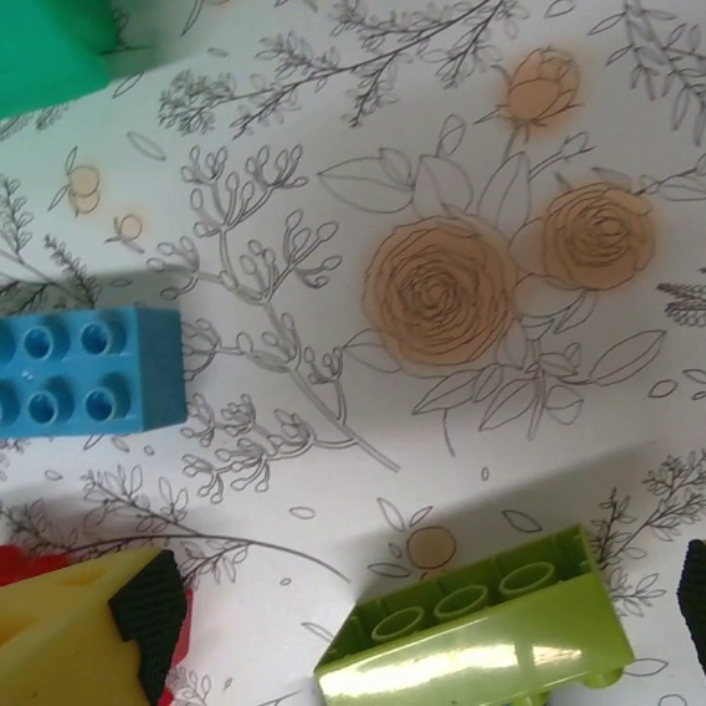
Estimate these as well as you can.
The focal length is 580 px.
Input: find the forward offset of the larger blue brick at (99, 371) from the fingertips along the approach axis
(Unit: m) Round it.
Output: ~0.06 m
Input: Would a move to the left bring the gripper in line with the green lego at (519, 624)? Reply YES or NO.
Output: NO
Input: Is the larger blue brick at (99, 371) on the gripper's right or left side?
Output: left
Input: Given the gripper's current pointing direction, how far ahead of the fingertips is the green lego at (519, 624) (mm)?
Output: ~10 mm
